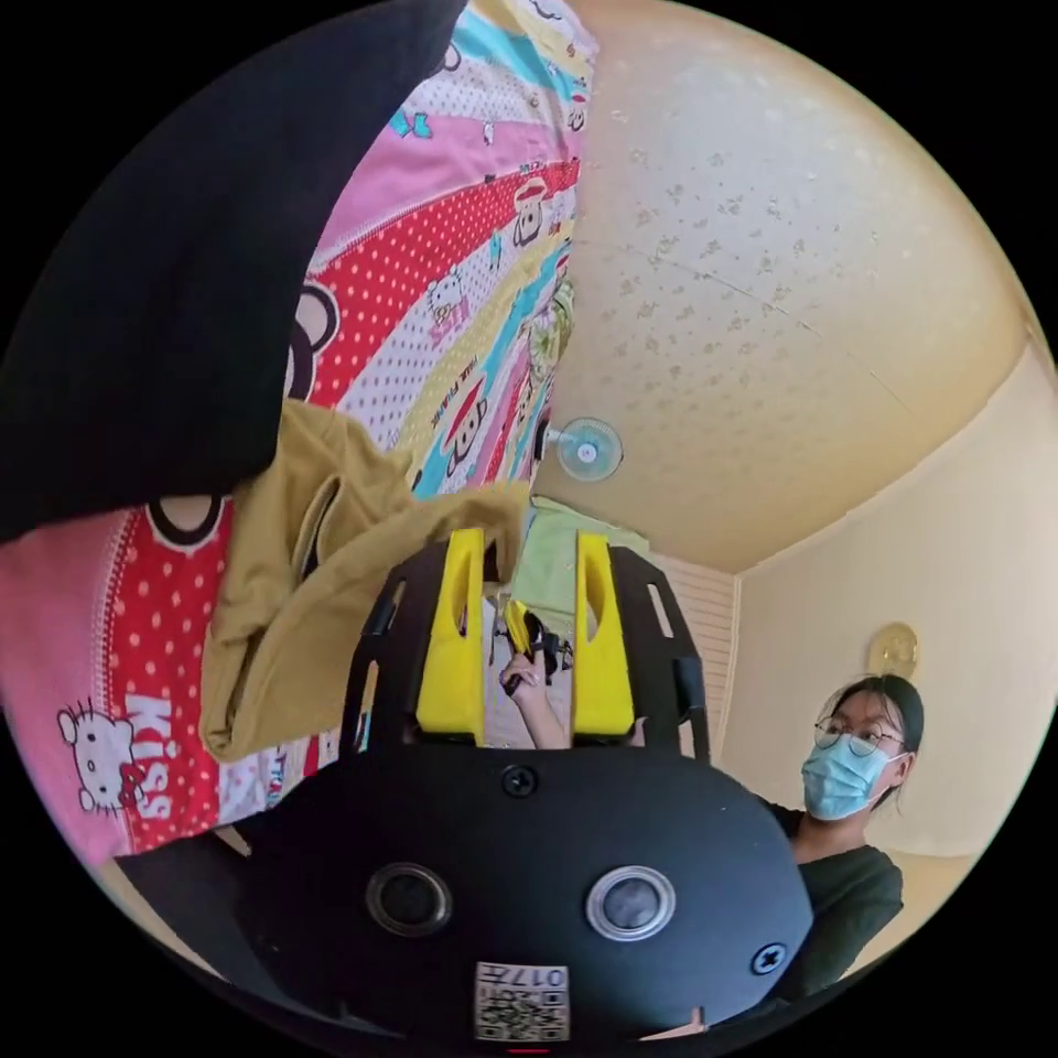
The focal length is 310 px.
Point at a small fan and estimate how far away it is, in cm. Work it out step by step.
Location: (590, 450)
Endpoints: (575, 420), (601, 480)
Size in pixels = sqrt((601 - 575)^2 + (480 - 420)^2) = 65 px
True size ≈ 31.6 cm
Depth = focal length * true size / size in pixels = 310 * 31.6 / 65 = 150.7 cm
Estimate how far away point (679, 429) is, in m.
1.44
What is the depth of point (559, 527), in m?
2.31
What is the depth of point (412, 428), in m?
0.35
